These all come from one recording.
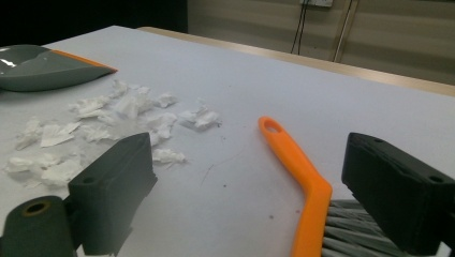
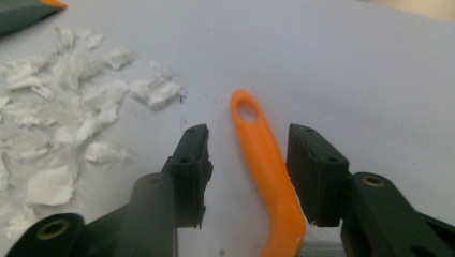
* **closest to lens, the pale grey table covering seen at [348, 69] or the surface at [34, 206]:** The surface at [34, 206]
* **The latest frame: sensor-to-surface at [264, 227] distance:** 14.6 cm
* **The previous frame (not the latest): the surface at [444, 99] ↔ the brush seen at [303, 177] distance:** 28.1 cm
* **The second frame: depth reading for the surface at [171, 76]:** 21.7 cm
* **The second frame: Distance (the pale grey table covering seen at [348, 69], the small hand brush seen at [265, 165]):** 12.8 cm
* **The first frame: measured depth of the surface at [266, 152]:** 23.4 cm
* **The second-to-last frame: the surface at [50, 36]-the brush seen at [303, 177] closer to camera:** The brush seen at [303, 177]
